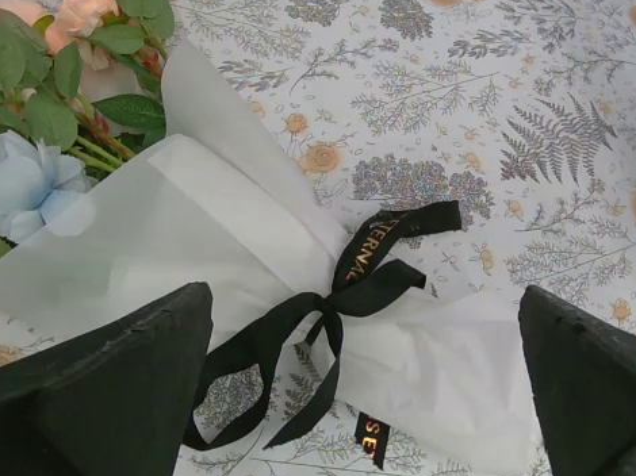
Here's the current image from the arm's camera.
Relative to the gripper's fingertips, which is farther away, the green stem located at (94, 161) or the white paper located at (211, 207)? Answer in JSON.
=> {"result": "green stem"}
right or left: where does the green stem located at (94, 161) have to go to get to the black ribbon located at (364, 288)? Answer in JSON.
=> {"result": "right"}
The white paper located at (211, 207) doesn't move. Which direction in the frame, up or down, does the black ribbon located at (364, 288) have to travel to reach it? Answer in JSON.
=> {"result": "up"}
